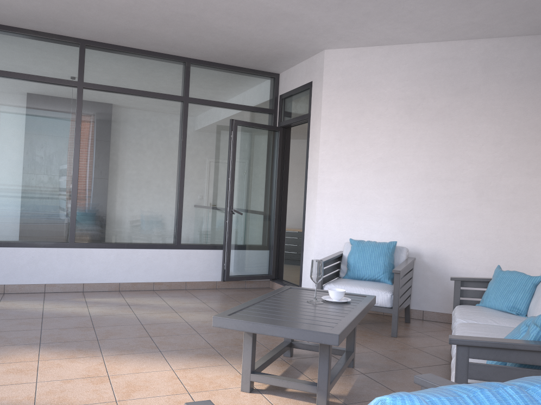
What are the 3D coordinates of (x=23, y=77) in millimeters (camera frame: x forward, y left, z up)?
(5264, 2704, 1368)

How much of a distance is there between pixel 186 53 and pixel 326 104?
1.85 meters

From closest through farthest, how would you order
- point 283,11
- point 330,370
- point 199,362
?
1. point 330,370
2. point 199,362
3. point 283,11

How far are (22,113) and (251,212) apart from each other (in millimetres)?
2858

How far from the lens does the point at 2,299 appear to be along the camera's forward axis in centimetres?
490

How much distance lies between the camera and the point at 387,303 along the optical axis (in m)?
4.29

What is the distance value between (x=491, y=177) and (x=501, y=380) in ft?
10.8

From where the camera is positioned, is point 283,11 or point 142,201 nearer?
point 283,11

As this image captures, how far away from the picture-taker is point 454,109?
4949 millimetres

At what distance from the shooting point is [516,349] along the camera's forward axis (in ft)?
6.19

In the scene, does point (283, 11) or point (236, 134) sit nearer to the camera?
point (283, 11)

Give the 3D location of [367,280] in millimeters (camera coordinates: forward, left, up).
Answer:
(4704, -951, -758)

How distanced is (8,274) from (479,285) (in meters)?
4.70

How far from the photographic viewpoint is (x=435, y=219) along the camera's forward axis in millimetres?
4987

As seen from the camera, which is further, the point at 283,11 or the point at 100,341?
the point at 283,11

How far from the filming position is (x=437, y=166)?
4.99 m

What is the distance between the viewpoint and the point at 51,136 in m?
5.41

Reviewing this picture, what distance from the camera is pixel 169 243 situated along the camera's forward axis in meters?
5.97

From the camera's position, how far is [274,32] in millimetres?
4986

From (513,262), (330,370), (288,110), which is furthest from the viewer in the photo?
(288,110)

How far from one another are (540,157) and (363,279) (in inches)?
81.6

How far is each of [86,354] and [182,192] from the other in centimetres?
292

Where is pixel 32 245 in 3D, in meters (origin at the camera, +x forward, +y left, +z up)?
(5.32, 2.63, -0.48)
